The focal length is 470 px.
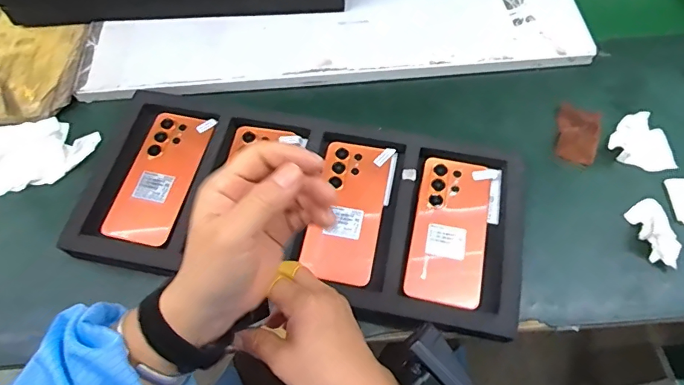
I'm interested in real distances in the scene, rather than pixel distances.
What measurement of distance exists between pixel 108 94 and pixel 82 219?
18.9 centimetres

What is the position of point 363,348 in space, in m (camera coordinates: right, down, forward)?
(0.017, 0.123, 0.369)

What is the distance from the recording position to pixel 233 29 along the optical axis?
0.668 metres

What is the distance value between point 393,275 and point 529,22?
0.426 m

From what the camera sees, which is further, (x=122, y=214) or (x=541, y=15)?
(x=541, y=15)

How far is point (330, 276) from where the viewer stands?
0.488m

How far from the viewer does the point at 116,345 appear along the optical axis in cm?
31.3

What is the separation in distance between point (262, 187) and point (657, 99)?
0.572 meters

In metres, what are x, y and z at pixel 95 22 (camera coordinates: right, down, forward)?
(-0.353, -0.243, 0.672)

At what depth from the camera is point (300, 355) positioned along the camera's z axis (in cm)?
35.7

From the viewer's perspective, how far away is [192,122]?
23.08 inches

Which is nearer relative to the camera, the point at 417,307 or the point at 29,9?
the point at 417,307

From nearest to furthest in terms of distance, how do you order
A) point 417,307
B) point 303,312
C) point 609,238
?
1. point 303,312
2. point 417,307
3. point 609,238

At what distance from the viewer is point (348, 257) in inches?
19.87

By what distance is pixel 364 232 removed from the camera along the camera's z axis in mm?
519

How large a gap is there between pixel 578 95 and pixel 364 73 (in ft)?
0.918

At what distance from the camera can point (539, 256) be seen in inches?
20.55

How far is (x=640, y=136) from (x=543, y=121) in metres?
0.116

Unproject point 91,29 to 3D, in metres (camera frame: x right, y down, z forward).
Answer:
(-0.358, -0.232, 0.670)

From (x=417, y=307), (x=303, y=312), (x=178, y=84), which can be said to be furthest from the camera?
(x=178, y=84)

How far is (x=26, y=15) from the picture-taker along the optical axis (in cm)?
66.5

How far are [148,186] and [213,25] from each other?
0.886ft

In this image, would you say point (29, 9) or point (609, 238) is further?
point (29, 9)
